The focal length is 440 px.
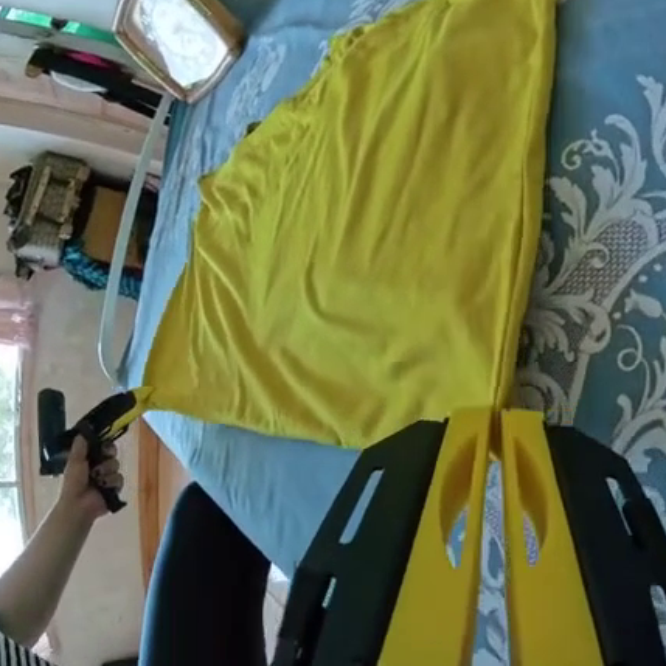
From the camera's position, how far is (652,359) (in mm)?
228

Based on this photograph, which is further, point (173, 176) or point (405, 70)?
point (173, 176)

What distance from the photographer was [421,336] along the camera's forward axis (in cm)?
40.7

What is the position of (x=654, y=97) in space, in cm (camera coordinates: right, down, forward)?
(22.1, -19.8, 25.5)

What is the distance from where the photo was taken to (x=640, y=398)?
22.9 centimetres

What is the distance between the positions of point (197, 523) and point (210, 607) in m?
0.17

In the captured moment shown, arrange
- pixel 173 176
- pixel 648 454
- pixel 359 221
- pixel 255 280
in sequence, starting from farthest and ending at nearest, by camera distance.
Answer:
pixel 173 176, pixel 255 280, pixel 359 221, pixel 648 454

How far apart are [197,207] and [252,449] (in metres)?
0.86

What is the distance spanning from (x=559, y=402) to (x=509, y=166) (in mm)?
215

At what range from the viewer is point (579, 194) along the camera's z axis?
298mm

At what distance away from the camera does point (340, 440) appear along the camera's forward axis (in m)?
0.48

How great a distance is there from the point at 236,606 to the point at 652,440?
2.775 ft

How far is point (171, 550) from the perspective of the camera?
83.6 centimetres

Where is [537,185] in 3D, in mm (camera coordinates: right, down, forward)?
(157, -127, 327)

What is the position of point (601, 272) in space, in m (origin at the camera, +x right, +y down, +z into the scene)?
(0.185, -0.051, 0.273)

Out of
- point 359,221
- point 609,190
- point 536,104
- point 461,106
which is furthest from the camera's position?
point 359,221

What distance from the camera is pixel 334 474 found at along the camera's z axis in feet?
1.62

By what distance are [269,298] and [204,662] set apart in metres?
0.67

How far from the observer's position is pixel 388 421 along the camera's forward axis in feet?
1.38

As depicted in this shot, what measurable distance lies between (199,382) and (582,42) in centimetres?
83.1

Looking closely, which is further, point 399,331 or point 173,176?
point 173,176

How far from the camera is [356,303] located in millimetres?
499

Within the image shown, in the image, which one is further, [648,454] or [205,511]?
[205,511]
